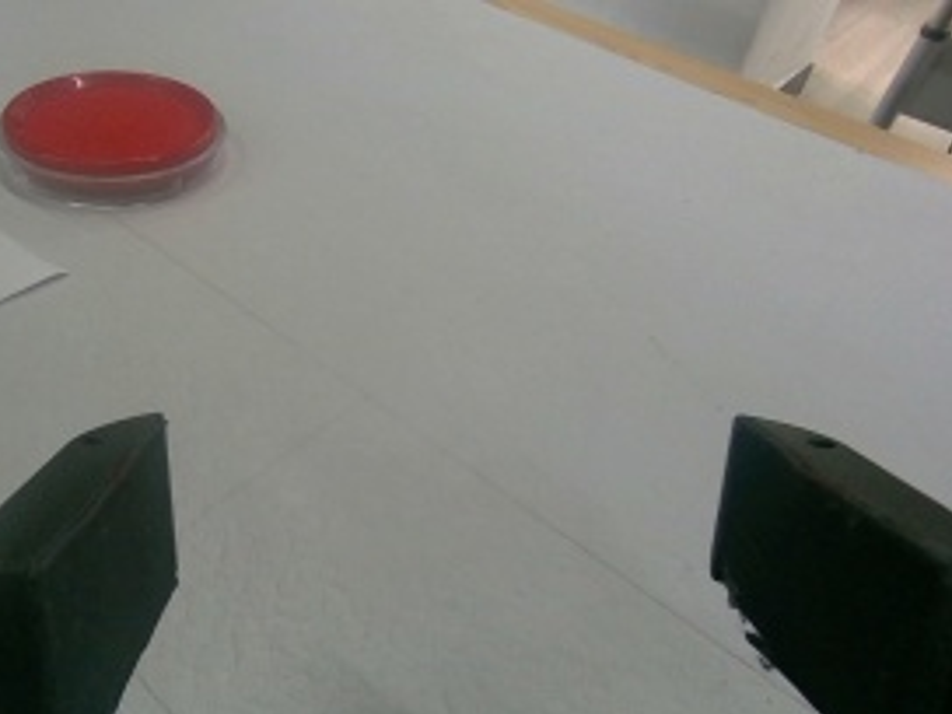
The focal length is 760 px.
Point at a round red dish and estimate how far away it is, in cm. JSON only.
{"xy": [106, 131], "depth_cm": 26.9}
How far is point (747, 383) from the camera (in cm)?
22.8
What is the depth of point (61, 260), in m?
0.235
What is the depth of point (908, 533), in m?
0.070
